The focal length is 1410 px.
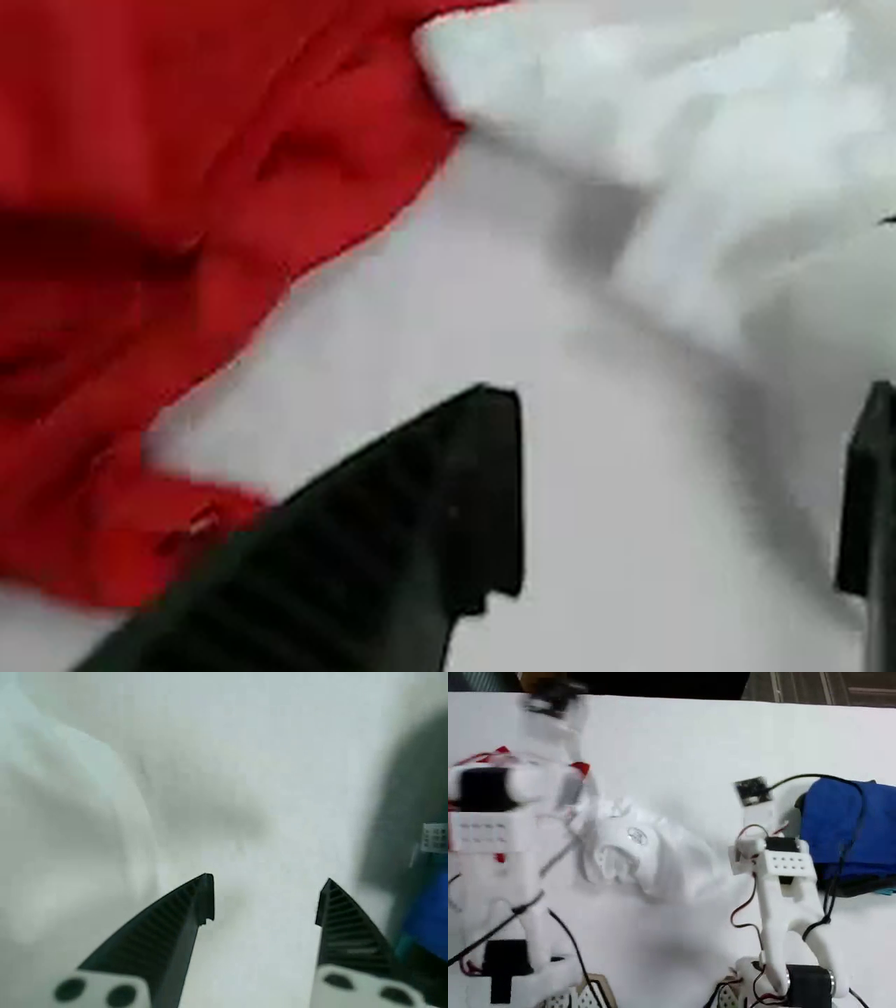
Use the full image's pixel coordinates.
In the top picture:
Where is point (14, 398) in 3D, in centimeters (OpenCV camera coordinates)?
(-9.9, 1.4, 33.8)

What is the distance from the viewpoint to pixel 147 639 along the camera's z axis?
0.334 feet

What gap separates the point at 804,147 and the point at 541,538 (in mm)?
106

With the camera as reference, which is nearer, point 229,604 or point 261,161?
point 229,604

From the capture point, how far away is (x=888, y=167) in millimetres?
305

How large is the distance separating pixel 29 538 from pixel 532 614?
0.366 feet

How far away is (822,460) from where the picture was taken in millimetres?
299

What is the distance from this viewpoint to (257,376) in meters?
0.340

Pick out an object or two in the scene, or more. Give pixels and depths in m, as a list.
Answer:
- rumpled red shirt (32, 235): 0.338 m

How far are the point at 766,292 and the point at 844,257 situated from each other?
2.0 cm

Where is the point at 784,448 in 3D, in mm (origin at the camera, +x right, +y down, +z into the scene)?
(74, 25, 307)

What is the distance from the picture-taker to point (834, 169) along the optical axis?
1.011 ft

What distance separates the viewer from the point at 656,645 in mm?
312

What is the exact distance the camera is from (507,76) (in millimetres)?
329

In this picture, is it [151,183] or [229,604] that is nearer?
[229,604]

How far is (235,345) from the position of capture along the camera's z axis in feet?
1.064

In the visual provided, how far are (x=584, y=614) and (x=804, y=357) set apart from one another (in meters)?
0.075
